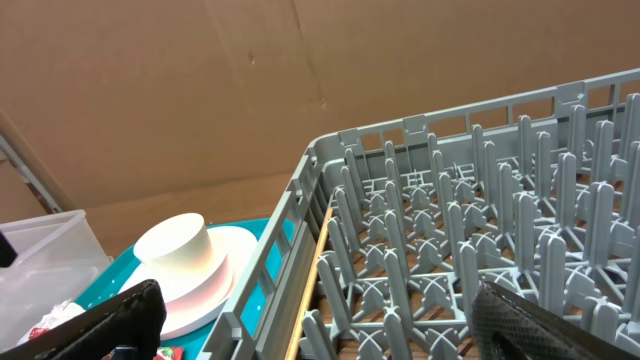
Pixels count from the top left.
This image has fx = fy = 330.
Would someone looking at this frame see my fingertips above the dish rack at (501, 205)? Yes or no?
No.

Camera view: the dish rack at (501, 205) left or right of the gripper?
Right.

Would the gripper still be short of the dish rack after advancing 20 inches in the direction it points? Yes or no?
no

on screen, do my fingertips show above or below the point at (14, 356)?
Above.

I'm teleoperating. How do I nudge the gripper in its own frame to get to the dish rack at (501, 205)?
Right: 7.2 inches, then down: 3.4 inches, then forward: 8.3 inches.

